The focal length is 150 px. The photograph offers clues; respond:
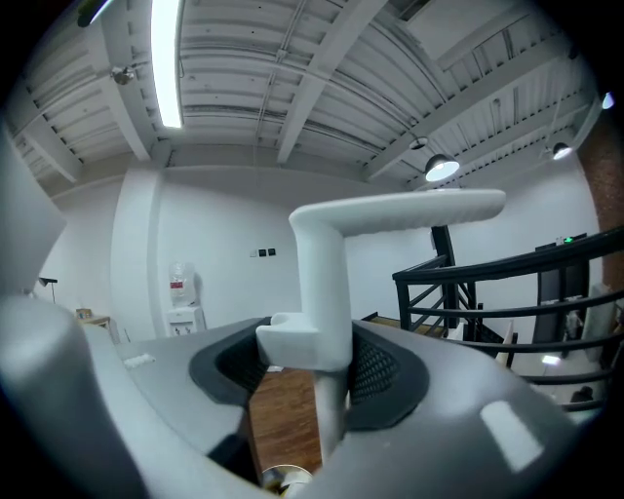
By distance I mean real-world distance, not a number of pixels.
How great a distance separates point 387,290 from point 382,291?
154mm

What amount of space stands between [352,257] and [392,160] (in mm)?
1918

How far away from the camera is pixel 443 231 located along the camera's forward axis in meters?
1.294

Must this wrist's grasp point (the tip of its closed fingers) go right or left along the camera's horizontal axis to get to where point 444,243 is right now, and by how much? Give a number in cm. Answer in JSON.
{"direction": "right", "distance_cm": 150.4}

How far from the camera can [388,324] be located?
6.599 feet

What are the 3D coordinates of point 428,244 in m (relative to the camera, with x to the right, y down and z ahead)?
(3.598, -0.057, 3.708)

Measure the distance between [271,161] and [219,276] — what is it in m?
1.771

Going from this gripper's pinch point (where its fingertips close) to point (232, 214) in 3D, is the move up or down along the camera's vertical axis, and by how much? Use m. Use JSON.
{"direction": "up", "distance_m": 0.454}

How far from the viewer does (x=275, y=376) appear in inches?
49.15

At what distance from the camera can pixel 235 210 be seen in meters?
1.787

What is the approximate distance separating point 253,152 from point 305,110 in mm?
1053

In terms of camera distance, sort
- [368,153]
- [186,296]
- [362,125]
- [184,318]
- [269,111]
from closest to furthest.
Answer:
[184,318]
[186,296]
[269,111]
[362,125]
[368,153]

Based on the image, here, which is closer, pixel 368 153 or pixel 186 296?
pixel 186 296

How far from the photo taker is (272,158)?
204.4 centimetres

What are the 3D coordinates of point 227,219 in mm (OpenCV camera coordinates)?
(-1021, -334, 1730)

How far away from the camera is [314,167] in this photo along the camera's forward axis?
2.347 meters

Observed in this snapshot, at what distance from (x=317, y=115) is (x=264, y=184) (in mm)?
1216

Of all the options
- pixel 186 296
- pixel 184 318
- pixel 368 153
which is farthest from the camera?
pixel 368 153

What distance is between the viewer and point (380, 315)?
2.440 meters

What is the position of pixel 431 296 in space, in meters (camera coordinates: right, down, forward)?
(3.261, 1.345, 3.133)

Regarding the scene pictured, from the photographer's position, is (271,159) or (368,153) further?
(368,153)

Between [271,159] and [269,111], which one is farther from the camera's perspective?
[271,159]

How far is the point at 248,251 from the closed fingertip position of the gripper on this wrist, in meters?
1.821

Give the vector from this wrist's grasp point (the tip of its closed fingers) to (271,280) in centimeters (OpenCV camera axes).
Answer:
(-45.7, 38.1, 171.3)

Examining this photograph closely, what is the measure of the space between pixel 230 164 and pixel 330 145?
161.3 centimetres

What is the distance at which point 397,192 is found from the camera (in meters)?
3.387

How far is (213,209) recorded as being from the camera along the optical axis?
166.9 cm
